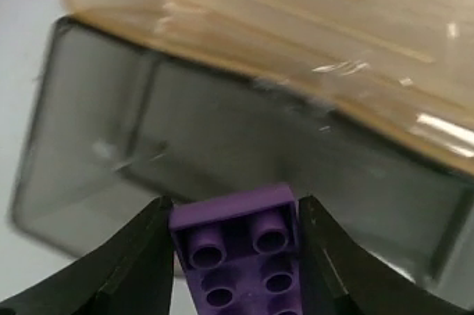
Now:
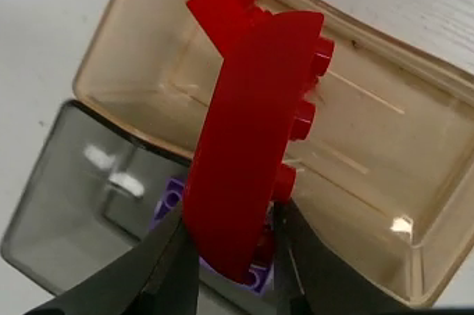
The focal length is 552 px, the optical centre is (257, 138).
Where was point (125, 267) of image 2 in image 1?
on the gripper
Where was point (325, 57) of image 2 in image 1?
moved
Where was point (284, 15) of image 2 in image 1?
moved
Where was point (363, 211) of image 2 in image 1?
[435, 109]
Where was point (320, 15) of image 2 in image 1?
moved
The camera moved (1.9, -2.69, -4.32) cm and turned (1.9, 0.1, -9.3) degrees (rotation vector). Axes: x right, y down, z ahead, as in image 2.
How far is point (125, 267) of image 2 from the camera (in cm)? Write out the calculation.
In image 1: it moves with the camera, so can't triangulate
Depth by eye ≈ 9.6 cm
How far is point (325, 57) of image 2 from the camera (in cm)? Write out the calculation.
In image 1: it moved, so can't triangulate
Depth by eye ≈ 12.6 cm
